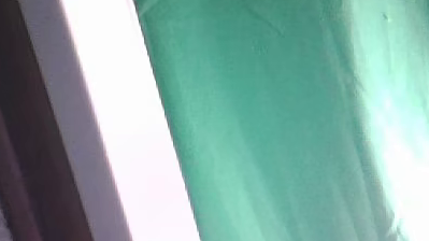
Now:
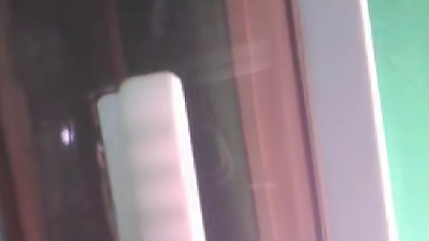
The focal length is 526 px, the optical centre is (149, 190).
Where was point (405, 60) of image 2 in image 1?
[265, 12]
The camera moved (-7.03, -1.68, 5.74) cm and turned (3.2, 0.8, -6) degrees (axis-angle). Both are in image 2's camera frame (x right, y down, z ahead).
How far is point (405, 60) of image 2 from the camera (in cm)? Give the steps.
In image 1: (265, 12)
Lens distortion: small
Corrected for the turn = (265, 12) rotated by (-3.2, -0.8, 6) degrees = (272, 57)
Parallax in x = 272 - 405 = -133 px
Pixels from centre = 272 - 149 = 123 px
Depth = (focal length × move right - pixels from centre × move ahead) / parallax = (526 × (-7.03) - 123 × 5.74) / (-133) = (-3697.78 - 706.02) / (-133) = -4403.8 / (-133) = 33.1 cm
